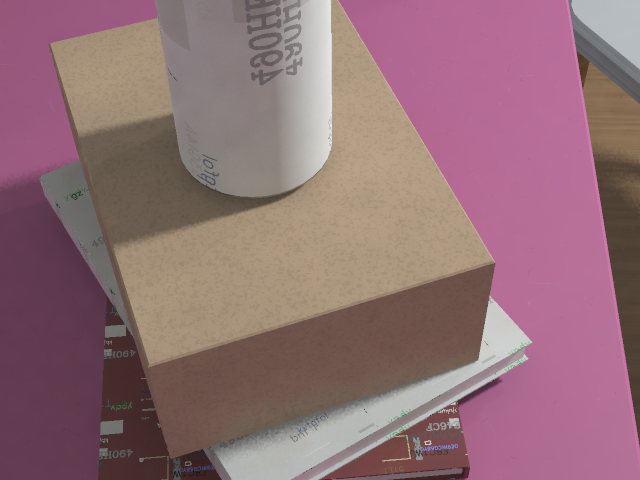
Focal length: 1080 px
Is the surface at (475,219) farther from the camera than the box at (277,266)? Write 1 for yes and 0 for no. 1
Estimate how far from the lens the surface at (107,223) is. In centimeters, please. about 44.4 cm
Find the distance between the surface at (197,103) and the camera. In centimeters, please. about 41.3 cm
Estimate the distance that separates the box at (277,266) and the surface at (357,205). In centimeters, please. about 4.6 cm
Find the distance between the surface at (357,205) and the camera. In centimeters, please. about 44.9 cm
